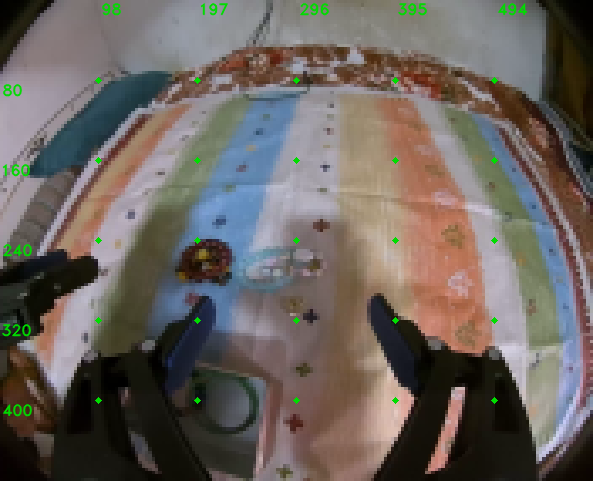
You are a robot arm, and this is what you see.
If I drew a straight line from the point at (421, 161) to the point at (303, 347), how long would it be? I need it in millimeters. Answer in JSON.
{"answer_mm": 355}
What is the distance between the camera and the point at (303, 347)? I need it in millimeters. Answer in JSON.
{"answer_mm": 213}
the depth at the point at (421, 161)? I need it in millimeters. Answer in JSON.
{"answer_mm": 343}
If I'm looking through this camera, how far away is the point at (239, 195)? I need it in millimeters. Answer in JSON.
{"answer_mm": 331}
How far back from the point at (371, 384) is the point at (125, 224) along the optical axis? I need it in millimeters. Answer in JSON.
{"answer_mm": 145}
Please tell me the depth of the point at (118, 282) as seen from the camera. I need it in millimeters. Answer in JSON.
{"answer_mm": 263}
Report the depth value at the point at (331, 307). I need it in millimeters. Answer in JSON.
{"answer_mm": 231}
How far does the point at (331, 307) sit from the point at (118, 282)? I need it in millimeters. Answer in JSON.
{"answer_mm": 308}
